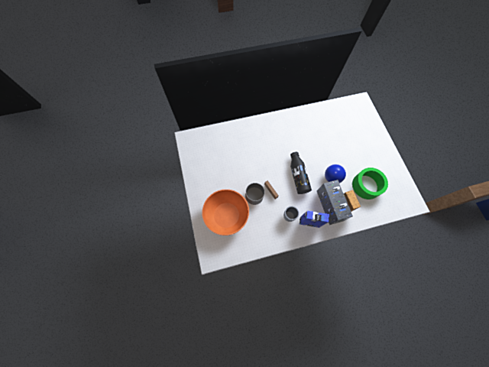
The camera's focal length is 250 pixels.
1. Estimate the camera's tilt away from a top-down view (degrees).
20°
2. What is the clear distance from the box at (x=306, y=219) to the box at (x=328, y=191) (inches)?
1 inch
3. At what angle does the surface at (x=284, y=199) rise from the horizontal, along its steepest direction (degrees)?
0°
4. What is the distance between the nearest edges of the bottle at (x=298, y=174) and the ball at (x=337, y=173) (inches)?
2 inches
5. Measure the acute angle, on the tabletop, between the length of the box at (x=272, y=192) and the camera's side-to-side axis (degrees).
57°
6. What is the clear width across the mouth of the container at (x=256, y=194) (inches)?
2 inches
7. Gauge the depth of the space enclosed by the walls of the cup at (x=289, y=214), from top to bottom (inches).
2 inches
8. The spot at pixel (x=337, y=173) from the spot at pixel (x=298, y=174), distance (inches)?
5 inches
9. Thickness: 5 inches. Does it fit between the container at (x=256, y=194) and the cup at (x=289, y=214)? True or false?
false
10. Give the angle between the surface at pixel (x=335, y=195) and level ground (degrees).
0°
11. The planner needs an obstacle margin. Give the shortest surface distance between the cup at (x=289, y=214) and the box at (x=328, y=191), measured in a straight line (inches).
4 inches
